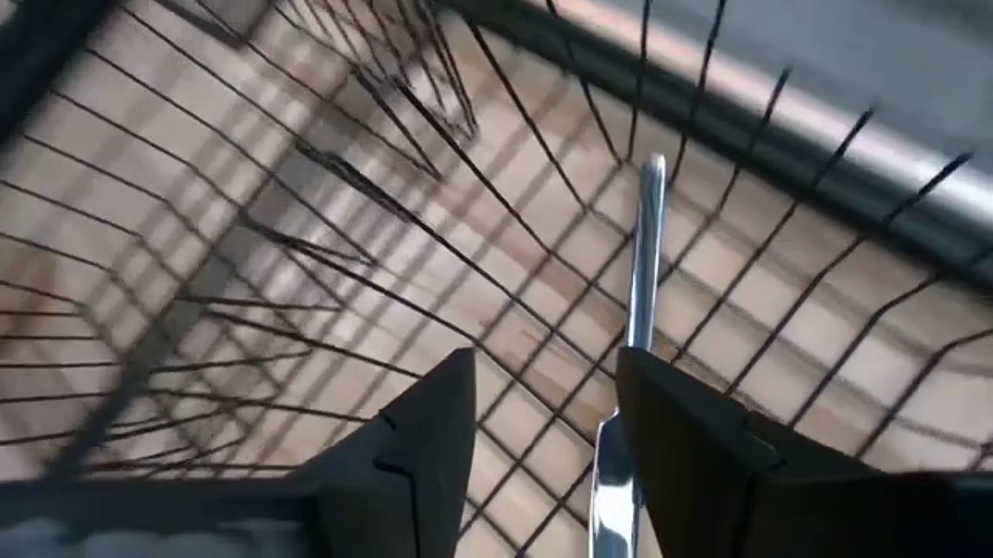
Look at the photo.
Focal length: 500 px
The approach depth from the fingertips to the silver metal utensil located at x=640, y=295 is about 4.2 inches.
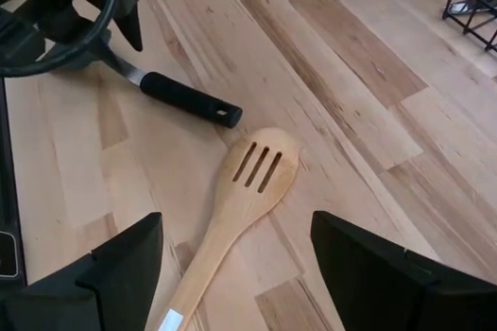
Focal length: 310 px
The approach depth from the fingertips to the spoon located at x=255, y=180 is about 5.9 inches.
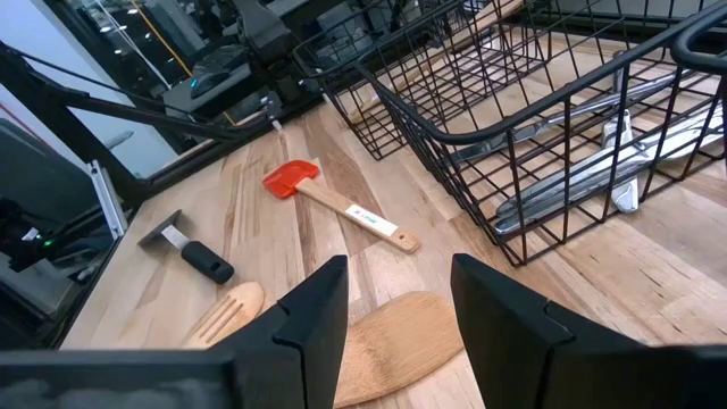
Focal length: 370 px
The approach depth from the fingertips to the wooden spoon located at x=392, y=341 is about 3.8 inches.
